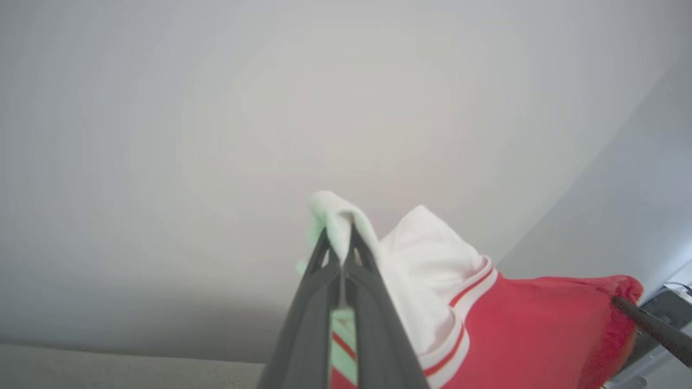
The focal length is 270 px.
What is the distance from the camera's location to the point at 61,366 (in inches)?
8.24

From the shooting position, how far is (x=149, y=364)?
24.6 cm

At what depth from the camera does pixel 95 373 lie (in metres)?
0.22
